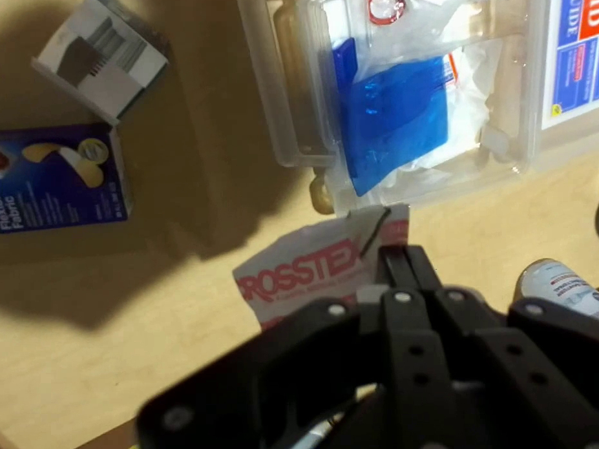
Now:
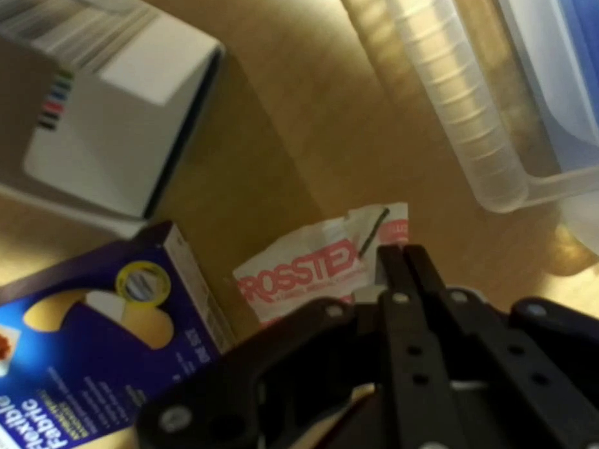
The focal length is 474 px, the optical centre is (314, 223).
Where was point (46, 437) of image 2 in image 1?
[12, 220]
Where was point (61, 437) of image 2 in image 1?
[21, 223]
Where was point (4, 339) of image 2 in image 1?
[7, 159]
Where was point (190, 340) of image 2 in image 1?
[110, 188]
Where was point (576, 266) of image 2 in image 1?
[329, 209]
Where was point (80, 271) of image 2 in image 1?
[58, 135]
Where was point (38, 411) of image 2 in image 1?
[13, 204]
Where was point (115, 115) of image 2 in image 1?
[122, 80]
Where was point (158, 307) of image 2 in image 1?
[98, 165]
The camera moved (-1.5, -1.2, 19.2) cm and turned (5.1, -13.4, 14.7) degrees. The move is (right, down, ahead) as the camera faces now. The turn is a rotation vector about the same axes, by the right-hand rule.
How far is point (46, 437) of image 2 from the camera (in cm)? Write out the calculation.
Same point in image 1: (12, 220)
Lens distortion: small
Corrected for the turn = (12, 220) rotated by (-5.1, 13.4, -14.7) degrees = (160, 316)
Shift in y = 316 − 437 = -121 px
Pixels from centre = 316 − 223 = 93 px
Depth = (focal length × move down − pixels from centre × move ahead) / shift = (474 × (-1.2) − 93 × 19.2) / (-121) = (-568.8 − 1785.6) / (-121) = -2354.4 / (-121) = 19.5 cm
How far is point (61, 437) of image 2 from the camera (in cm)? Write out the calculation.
Same point in image 1: (21, 223)
Lens distortion: small
Corrected for the turn = (21, 223) rotated by (-5.1, 13.4, -14.7) degrees = (167, 317)
Shift in y = 317 − 437 = -120 px
Pixels from centre = 317 − 223 = 94 px
Depth = (focal length × move down − pixels from centre × move ahead) / shift = (474 × (-1.2) − 94 × 19.2) / (-120) = (-568.8 − 1804.8) / (-120) = -2373.6 / (-120) = 19.8 cm
